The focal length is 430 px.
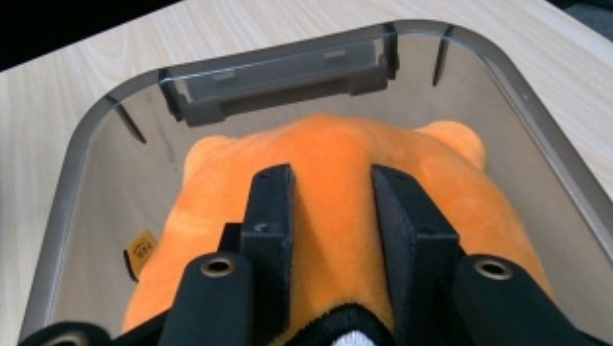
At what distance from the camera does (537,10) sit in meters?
0.365

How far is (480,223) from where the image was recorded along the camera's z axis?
10.1cm

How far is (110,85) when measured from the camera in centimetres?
36.8

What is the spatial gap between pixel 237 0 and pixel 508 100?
0.340m

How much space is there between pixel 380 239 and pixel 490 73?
93mm

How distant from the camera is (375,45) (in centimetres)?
17.5

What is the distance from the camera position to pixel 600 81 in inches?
12.34

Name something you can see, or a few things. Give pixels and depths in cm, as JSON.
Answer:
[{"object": "orange plush toy", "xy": [331, 196], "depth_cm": 9.7}]

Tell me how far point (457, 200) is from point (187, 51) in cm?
33.3

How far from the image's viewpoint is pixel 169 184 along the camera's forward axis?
7.73 inches

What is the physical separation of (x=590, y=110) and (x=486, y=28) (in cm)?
10.8

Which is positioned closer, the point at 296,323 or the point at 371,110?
the point at 296,323

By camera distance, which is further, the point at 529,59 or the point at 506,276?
the point at 529,59

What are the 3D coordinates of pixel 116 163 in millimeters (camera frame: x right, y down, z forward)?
(-76, -4, 167)

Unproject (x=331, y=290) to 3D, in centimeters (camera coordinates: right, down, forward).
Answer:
(0.5, 2.3, 8.3)

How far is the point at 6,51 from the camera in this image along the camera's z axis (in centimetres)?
54.7

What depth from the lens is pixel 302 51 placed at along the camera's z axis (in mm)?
174

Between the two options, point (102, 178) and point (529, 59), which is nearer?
point (102, 178)
